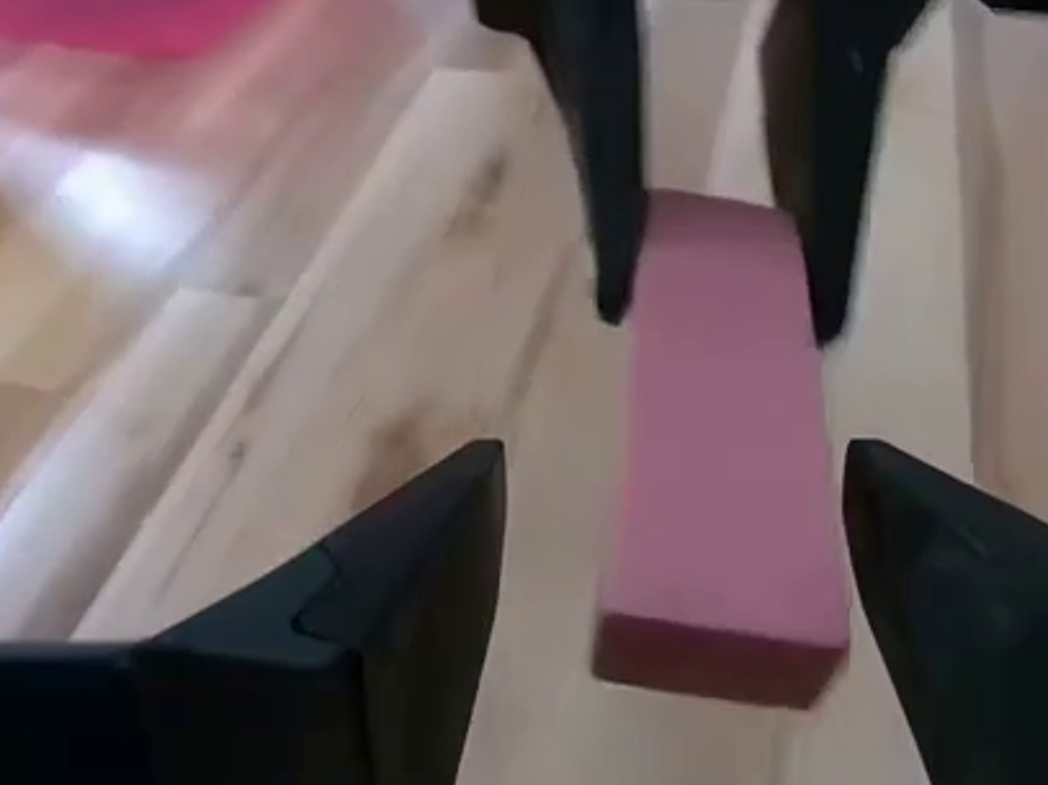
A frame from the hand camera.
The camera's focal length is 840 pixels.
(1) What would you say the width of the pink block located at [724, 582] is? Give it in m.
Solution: About 0.024 m across.
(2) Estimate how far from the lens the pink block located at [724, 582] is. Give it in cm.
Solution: It's roughly 8.6 cm from the lens.
